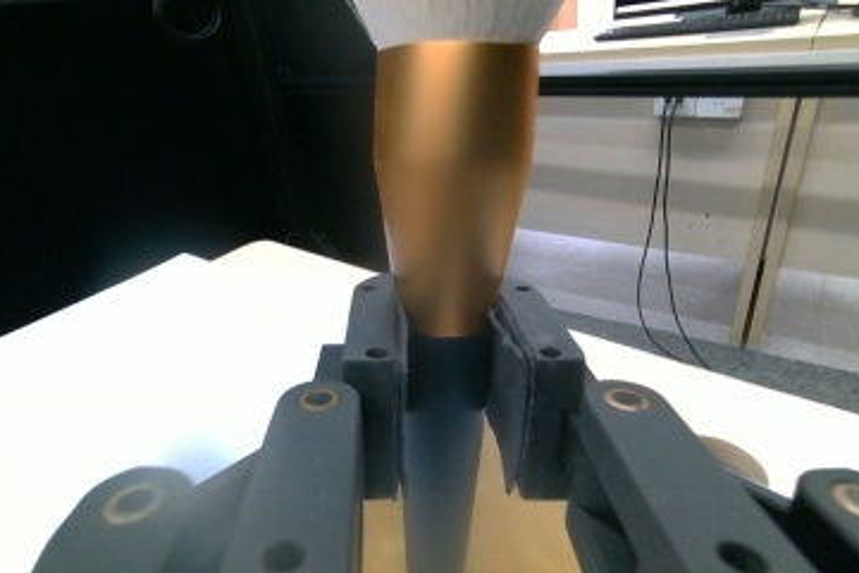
Roughly how long would you say the gold ferrule is, in inches? A rough figure will do. Tell me briefly.
Answer: About 2in, I think.
The gold ferrule width, in inches? A rough figure will do. Tell me briefly.
Answer: Close to 1in.
what is distance of the gold ferrule to the camera
(in inches) A rough figure will do. Answer in a sentence.
Answer: It's 3in away.
